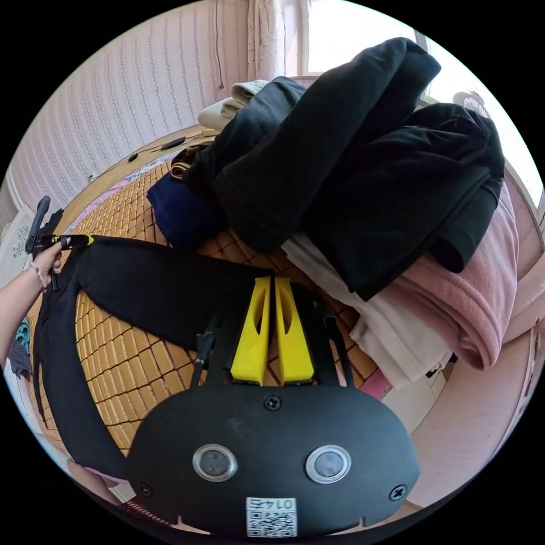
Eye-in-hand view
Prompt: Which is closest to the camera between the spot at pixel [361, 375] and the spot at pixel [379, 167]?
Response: The spot at pixel [379, 167].

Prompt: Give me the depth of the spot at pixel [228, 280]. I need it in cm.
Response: Approximately 18.9 centimeters.

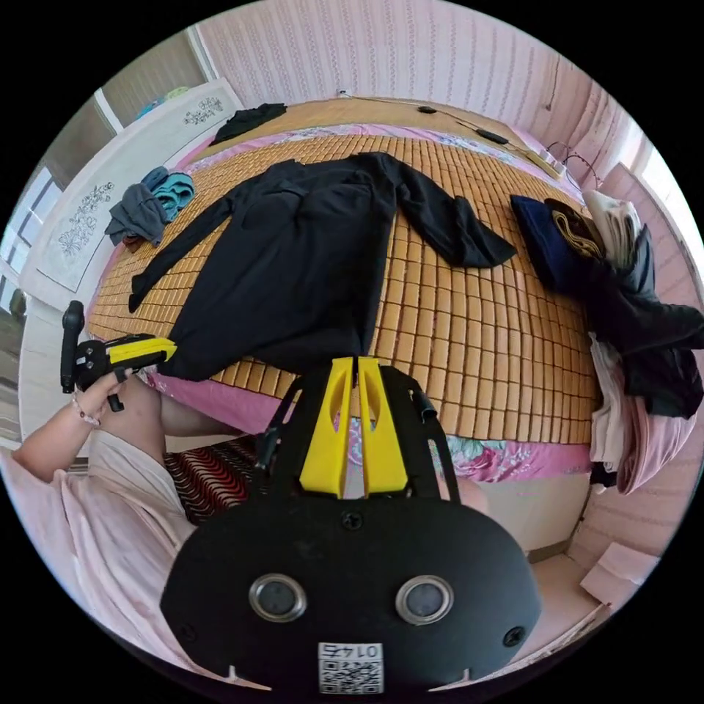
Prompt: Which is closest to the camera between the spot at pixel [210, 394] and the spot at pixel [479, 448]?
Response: The spot at pixel [479, 448].

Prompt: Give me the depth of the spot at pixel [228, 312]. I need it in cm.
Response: Approximately 29.5 centimeters.

